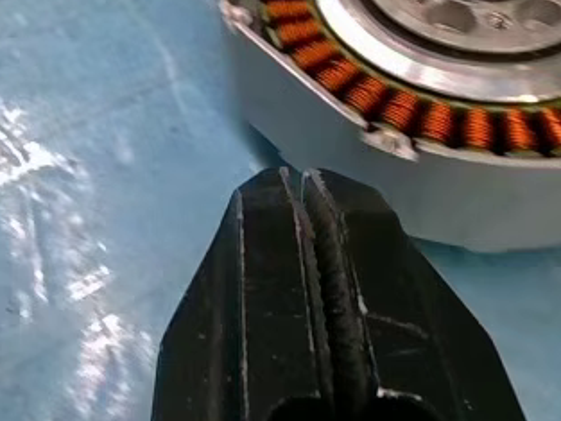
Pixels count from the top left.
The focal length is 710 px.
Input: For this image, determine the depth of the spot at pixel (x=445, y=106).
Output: 11.6 centimetres
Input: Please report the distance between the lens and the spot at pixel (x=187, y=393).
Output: 6.5 centimetres
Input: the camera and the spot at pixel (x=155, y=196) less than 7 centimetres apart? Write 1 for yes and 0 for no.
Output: 0
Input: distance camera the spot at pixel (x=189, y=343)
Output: 7.1 centimetres
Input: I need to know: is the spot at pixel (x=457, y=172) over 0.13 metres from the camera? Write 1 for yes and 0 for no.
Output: 0
